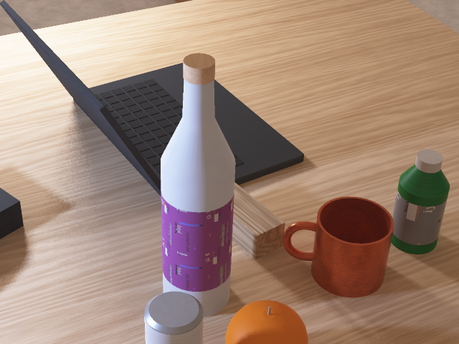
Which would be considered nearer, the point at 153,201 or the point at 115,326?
the point at 115,326

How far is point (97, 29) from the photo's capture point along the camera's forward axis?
1.488 m

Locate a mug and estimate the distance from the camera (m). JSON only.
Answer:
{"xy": [343, 258], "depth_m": 0.934}

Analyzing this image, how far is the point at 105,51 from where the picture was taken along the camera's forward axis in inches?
56.02

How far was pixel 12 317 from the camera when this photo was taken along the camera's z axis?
92.5 cm

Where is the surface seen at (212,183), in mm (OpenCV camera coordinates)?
(-17, 11, 827)

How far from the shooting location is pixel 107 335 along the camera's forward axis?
907 millimetres

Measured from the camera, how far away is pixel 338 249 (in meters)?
0.930

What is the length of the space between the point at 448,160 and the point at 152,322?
60.6cm

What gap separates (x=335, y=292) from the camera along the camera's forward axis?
38.05 inches

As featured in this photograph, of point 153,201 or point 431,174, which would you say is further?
point 153,201

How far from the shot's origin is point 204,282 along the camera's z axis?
0.902m

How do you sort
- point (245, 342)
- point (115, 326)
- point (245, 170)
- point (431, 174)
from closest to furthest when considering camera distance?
point (245, 342) → point (115, 326) → point (431, 174) → point (245, 170)

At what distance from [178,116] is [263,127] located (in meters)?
0.126

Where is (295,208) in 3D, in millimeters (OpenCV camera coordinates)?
(86, 48, 1095)

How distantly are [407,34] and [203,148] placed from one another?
807 millimetres

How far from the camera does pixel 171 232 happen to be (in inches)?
34.36

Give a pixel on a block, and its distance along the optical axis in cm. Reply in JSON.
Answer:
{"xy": [255, 225], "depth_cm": 100.6}

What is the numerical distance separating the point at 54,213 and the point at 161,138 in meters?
0.203
